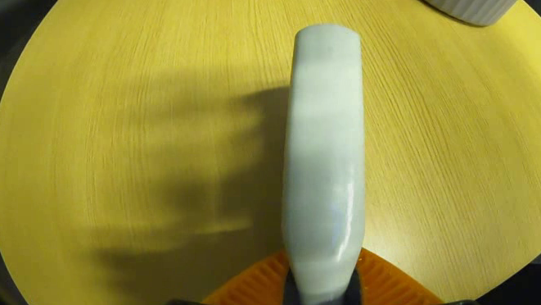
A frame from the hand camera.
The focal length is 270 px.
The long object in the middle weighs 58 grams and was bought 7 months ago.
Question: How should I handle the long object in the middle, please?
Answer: Please grip it firmly but gently around its length, as its smooth surface could slip.

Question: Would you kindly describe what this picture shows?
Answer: A long, smooth, pale object stands out in front of a round yellow wood-grain table, with orange ribbed parts at the bottom edge and part of a pale ribbed object at the top right.

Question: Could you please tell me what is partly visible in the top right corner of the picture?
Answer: It is part of a pale, ribbed object that looks like a pot or bowl.

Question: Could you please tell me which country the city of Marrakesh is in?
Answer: Marrakesh is in Morocco.

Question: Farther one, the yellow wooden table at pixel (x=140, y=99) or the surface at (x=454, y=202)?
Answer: The yellow wooden table at pixel (x=140, y=99).

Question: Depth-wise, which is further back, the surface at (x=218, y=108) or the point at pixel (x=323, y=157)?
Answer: The surface at (x=218, y=108).

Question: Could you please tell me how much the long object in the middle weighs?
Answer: The long object in the middle weighs 58 grams.

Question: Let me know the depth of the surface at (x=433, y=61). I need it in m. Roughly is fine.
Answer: 0.22 metres.

